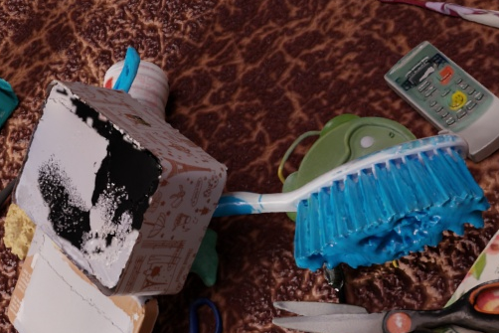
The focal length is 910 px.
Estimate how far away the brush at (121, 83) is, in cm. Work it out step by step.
Opposite edges: (133, 47), (7, 248)
Actual span across the line of sight: about 23.4 cm
Span in the image = sqrt((133 - 7)^2 + (248 - 47)^2) = 237 px
Depth = focal length * actual span / span in the image = 910 * 23.4 / 237 = 89.8 cm
